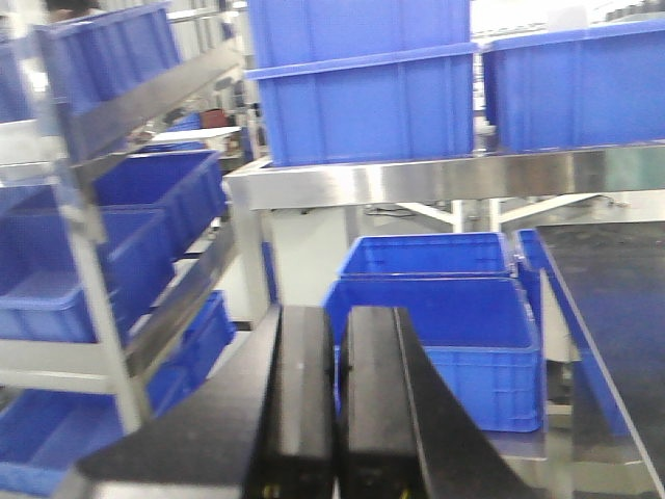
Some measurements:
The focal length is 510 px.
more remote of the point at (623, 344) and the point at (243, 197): the point at (243, 197)
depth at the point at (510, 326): 45 inches
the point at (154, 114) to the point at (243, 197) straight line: 17 inches
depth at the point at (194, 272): 51 inches
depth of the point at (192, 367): 56 inches
